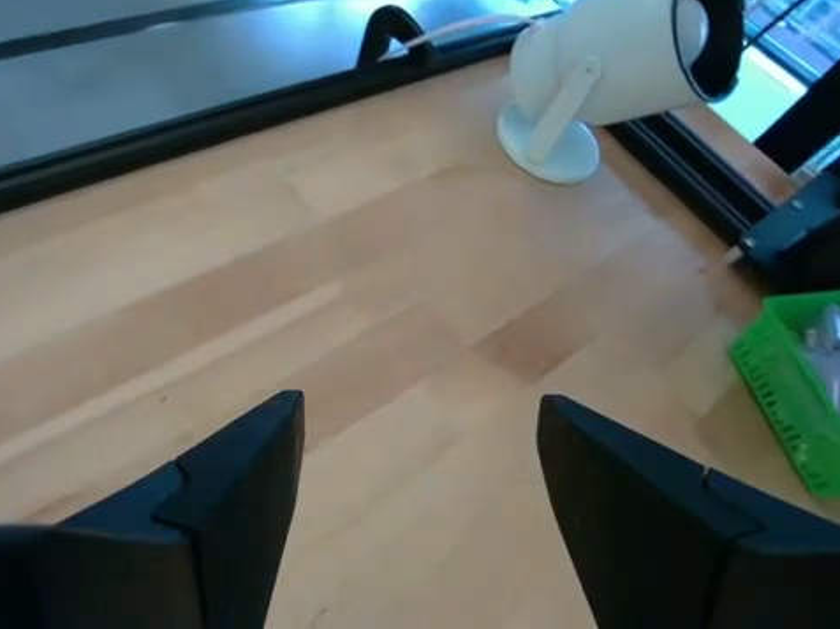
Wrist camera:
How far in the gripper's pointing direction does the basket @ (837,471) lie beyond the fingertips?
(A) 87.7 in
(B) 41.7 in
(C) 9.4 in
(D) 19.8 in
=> (C)
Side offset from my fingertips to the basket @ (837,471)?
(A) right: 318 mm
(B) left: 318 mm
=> (A)
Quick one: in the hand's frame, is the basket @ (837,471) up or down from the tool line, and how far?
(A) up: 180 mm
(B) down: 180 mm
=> (B)
